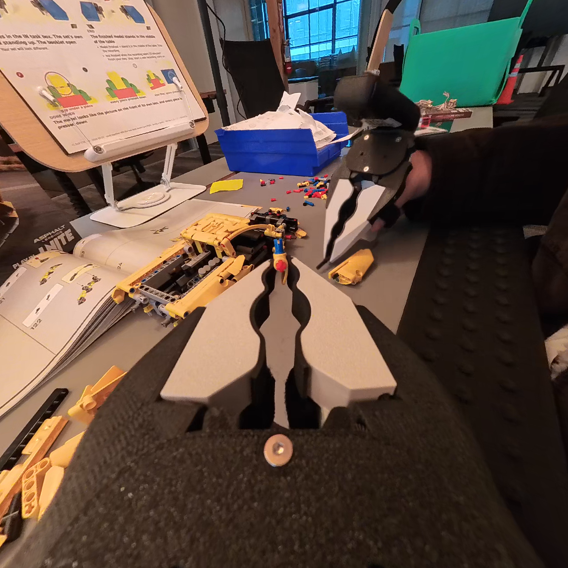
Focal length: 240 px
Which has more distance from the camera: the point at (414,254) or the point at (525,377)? The point at (414,254).
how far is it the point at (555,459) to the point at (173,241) Around 43.9 cm.
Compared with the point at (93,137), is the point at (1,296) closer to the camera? Yes.
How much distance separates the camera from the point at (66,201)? Around 277.8 cm.
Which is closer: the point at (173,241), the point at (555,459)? The point at (555,459).
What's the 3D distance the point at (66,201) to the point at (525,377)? Around 388.0 cm.
